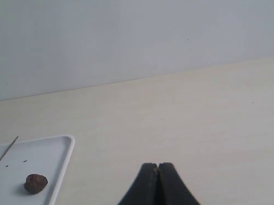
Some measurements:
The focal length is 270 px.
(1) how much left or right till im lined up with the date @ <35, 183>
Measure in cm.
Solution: Left 16.6 centimeters
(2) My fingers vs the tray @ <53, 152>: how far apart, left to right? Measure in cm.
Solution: Left 17.3 centimeters
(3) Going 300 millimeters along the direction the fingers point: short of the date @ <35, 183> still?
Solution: No
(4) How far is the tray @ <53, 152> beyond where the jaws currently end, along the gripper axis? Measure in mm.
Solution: About 313 millimeters
